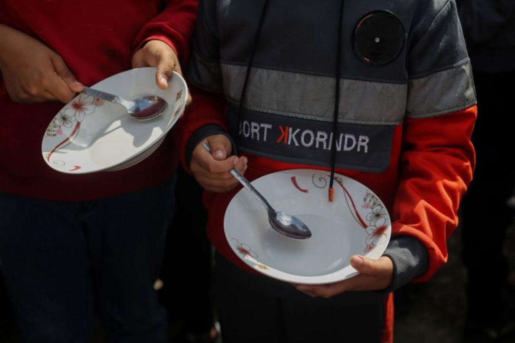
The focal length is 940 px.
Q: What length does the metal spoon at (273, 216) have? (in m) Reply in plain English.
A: I'd say 0.18 metres.
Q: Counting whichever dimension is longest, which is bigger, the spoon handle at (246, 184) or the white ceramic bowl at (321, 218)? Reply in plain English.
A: The white ceramic bowl is larger.
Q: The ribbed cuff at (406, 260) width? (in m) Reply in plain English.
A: Around 0.07 metres across.
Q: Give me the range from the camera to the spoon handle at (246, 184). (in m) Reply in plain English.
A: Its depth is about 1.24 metres.
